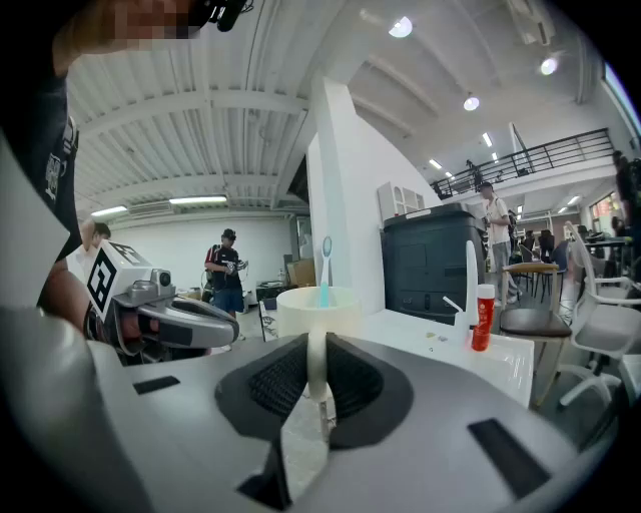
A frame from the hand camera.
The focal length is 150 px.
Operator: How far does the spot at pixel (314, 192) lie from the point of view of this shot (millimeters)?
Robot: 1826
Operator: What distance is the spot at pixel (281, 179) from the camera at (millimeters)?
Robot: 2619
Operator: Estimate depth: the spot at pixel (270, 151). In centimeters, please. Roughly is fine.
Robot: 208
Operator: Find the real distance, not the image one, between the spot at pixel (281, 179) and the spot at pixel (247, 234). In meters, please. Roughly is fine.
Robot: 2.01
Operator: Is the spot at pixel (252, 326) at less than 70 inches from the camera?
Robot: no
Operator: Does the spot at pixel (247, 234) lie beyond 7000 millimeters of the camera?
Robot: no
